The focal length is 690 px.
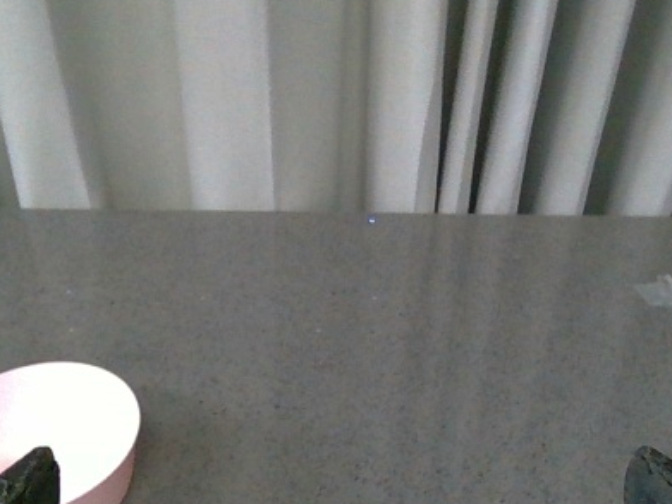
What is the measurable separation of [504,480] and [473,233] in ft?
1.059

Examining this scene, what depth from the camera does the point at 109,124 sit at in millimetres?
682

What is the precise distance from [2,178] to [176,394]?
1.319ft

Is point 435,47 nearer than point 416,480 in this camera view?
No

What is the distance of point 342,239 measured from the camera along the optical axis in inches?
25.87

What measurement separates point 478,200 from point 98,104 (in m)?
0.391

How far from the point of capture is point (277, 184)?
69.3cm

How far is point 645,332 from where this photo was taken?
21.30 inches

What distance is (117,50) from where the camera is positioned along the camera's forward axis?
2.126 feet

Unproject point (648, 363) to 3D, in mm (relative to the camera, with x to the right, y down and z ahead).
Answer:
(227, 82, 508)

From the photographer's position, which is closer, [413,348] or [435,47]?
[413,348]

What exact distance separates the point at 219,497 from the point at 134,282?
0.824 ft

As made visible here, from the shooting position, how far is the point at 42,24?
59.9 centimetres

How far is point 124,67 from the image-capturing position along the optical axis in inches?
25.86

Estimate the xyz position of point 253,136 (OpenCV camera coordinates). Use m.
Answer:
(-0.080, -0.110, 0.665)

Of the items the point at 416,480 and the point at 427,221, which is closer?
the point at 416,480

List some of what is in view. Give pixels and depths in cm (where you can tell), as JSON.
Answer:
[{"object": "bowl", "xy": [31, 446]}, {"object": "small pale scrap", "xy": [664, 288], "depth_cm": 60.1}]

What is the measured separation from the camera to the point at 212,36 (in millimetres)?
619
